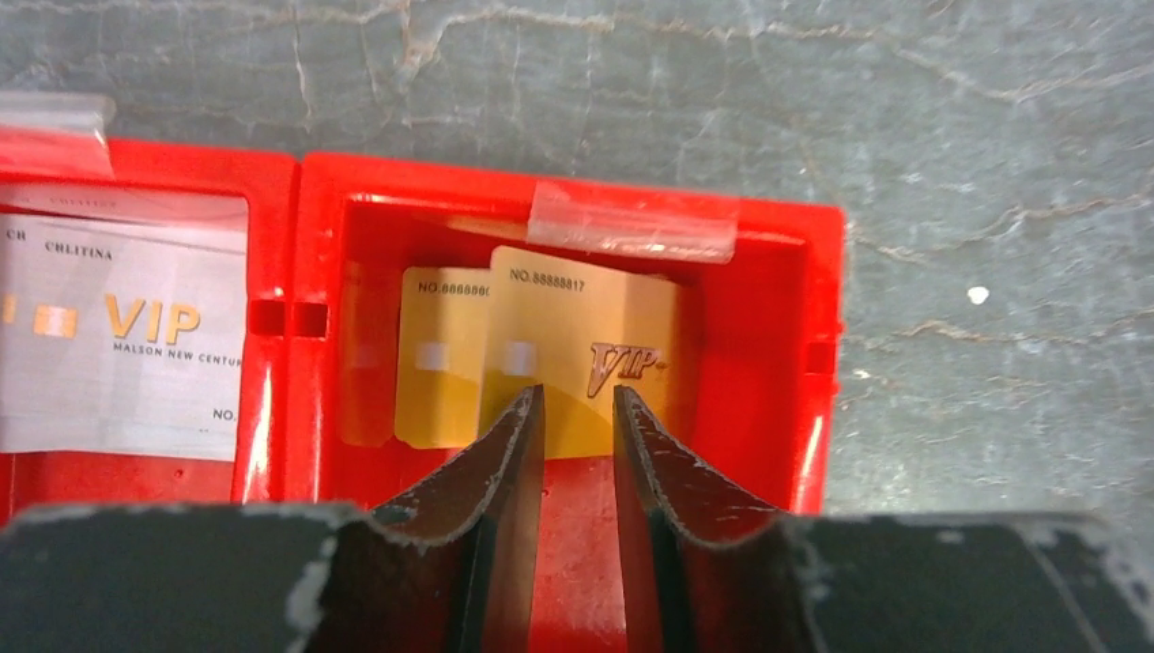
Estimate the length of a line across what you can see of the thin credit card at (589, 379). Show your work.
Real size ~ 5.4 cm
Opposite edges: (583, 456), (598, 267)
Size in the image = sqrt((598 - 583)**2 + (456 - 267)**2) = 190 px
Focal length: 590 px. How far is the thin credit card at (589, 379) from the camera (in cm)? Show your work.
Distance from the camera = focal length * real size / size in the image = 590 * 5.4 / 190 = 16.8 cm
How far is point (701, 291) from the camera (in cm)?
18.6
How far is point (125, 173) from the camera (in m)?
0.12
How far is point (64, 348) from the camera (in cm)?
17.2
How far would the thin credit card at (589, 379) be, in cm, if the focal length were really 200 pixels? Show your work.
Distance from the camera = focal length * real size / size in the image = 200 * 5.4 / 190 = 5.7 cm
